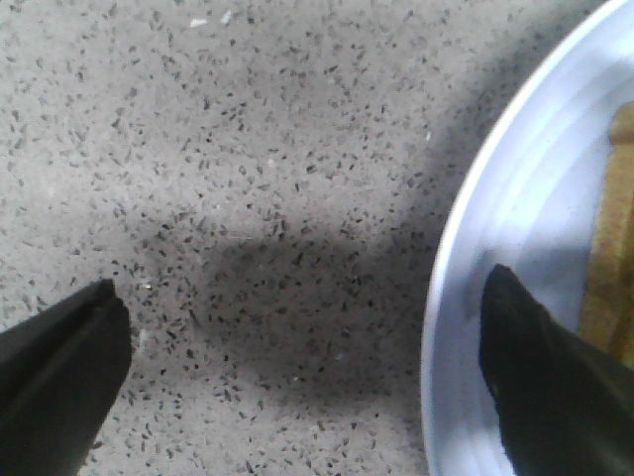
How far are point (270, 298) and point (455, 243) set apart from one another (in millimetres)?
58

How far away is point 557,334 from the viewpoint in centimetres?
7.8

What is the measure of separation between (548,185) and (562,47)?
0.130ft

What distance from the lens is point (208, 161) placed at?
143 mm

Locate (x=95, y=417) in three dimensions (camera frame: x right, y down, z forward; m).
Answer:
(-0.038, 0.034, 0.083)

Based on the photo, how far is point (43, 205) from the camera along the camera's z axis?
5.58 inches

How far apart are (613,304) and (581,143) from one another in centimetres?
4.4

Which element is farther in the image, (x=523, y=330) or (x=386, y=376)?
(x=386, y=376)

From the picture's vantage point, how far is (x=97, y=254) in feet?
0.47

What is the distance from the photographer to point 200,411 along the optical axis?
14.4 centimetres

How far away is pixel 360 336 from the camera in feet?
0.47

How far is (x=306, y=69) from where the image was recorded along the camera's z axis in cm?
14.3

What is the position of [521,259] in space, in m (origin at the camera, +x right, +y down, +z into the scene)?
(0.058, 0.012, 0.139)

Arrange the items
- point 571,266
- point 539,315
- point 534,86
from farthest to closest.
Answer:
point 571,266, point 534,86, point 539,315

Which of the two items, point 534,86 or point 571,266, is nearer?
point 534,86

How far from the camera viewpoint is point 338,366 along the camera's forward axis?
144 millimetres

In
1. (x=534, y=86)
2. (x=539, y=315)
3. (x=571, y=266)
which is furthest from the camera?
(x=571, y=266)

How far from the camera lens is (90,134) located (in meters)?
0.14

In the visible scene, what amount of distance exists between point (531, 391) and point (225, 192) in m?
0.09

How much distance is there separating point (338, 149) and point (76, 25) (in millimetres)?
83

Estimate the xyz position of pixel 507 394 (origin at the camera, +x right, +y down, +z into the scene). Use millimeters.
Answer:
(35, 33, 90)

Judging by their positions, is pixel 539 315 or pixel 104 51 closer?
pixel 539 315
